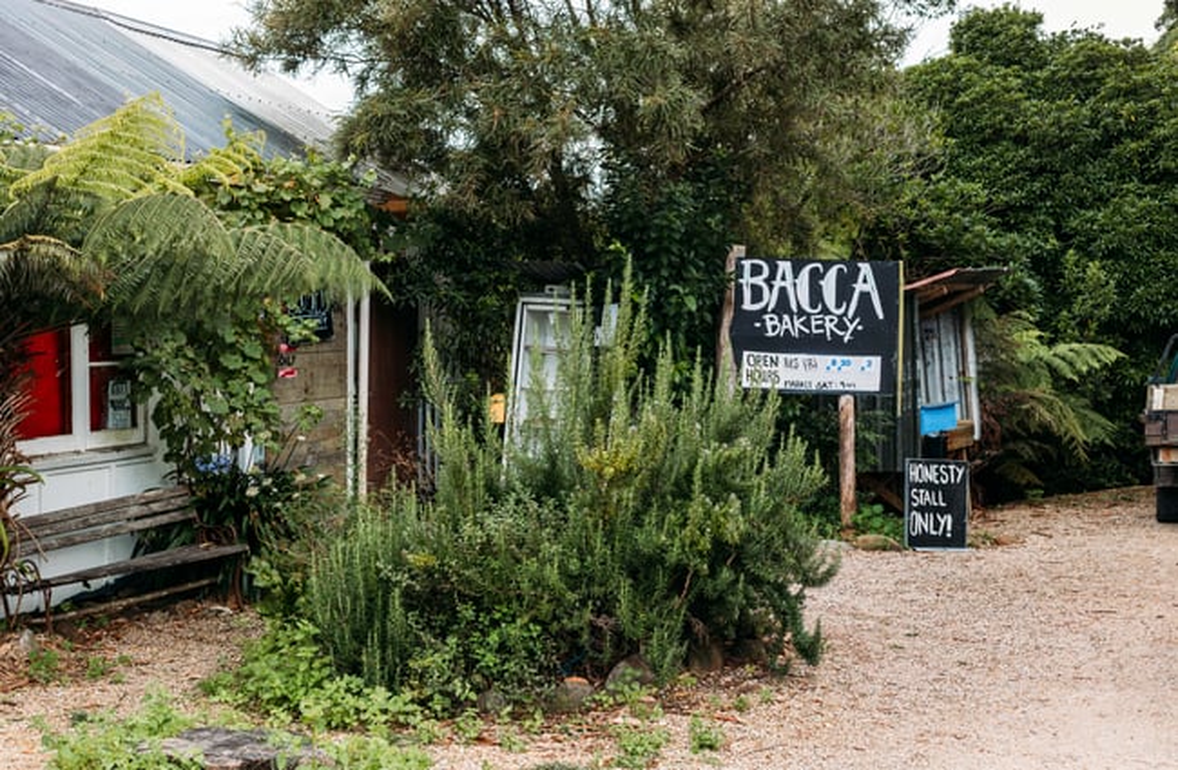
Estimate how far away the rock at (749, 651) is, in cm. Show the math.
Edges: (730, 653), (768, 654)
Actual size ≈ 20.5 cm
Apparent size = √((768 - 730)² + (654 - 653)²) = 38 px
Focal length ≈ 1250 px
Distance = focal length × actual size / apparent size = 1250 × 20.5 / 38 = 674.3 cm
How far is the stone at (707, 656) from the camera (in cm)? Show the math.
Edges: (687, 660), (724, 660)
Actual size ≈ 19.0 cm
Apparent size = 724 - 687 = 37 px
Distance = focal length × actual size / apparent size = 1250 × 19.0 / 37 = 641.9 cm
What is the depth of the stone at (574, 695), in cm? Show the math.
Edges: (551, 695), (592, 694)
Actual size ≈ 18.5 cm
Apparent size = √((592 - 551)² + (695 - 694)²) = 41 px
Distance = focal length × actual size / apparent size = 1250 × 18.5 / 41 = 564.0 cm
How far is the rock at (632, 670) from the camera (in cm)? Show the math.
Edges: (604, 681), (653, 674)
Actual size ≈ 23.5 cm
Apparent size = √((653 - 604)² + (681 - 674)²) = 49 px
Distance = focal length × actual size / apparent size = 1250 × 23.5 / 49 = 599.5 cm
